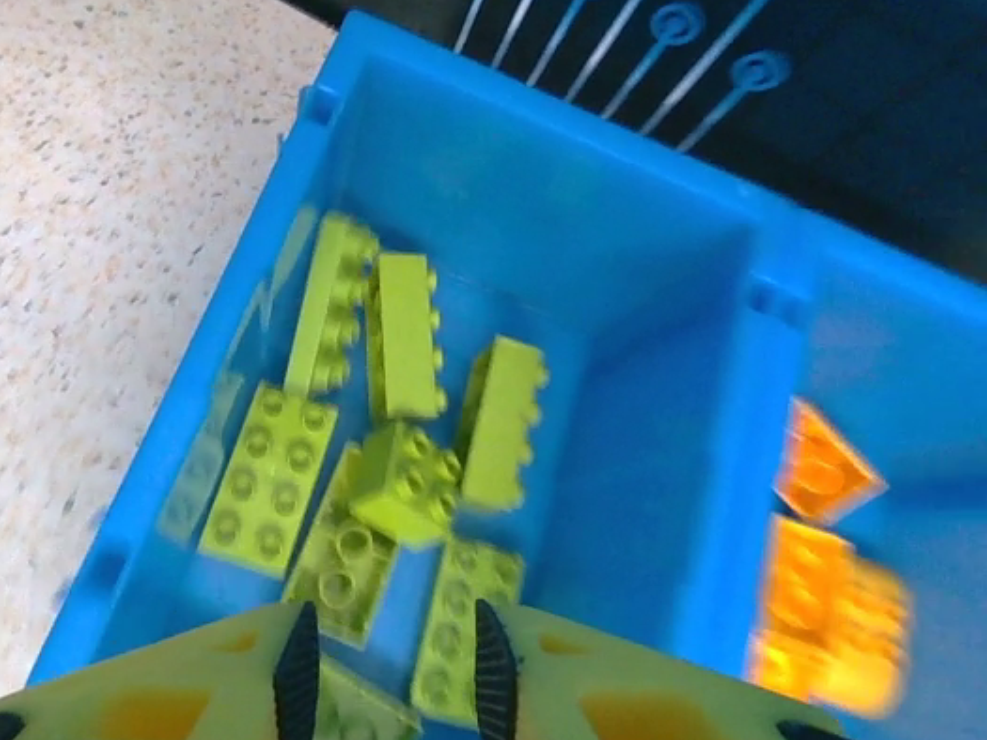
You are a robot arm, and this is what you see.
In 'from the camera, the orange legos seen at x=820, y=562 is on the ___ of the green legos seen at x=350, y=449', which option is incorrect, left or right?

Left.

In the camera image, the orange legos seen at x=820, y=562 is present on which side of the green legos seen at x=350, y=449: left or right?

Right.

